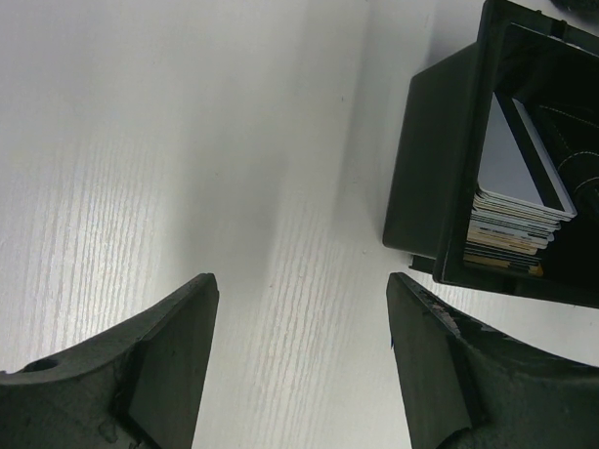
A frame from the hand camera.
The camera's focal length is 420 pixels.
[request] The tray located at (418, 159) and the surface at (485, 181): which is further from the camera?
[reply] The tray located at (418, 159) is further away.
